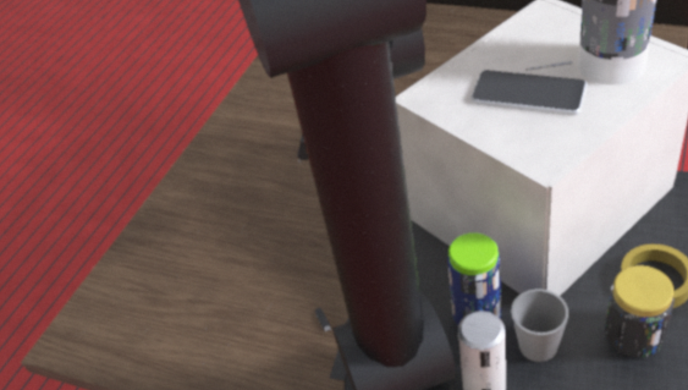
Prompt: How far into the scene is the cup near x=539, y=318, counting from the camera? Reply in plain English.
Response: Roughly 998 mm.

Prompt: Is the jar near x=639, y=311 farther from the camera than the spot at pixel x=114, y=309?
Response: nope

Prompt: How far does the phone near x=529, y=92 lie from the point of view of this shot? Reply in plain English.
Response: About 988 mm.

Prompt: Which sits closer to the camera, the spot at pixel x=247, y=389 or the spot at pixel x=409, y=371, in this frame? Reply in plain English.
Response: The spot at pixel x=409, y=371 sits closer.

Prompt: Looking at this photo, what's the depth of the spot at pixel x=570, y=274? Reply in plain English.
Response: The camera is 1039 mm from the spot at pixel x=570, y=274.

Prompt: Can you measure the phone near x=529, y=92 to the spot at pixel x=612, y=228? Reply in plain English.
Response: I'd say 240 mm.

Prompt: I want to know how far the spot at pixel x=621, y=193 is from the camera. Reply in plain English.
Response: Approximately 1027 mm.

